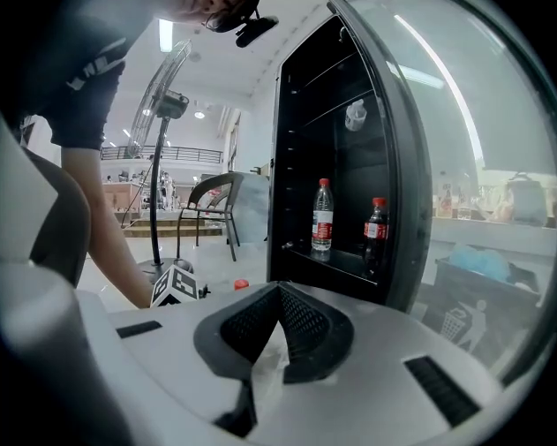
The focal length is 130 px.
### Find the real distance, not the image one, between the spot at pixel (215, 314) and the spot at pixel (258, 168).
198 cm

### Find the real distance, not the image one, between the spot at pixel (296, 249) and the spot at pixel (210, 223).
210 cm

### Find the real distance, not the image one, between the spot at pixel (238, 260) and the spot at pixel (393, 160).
113 cm

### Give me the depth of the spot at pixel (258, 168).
183 cm

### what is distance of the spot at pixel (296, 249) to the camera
42 cm

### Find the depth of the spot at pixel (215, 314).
6 cm

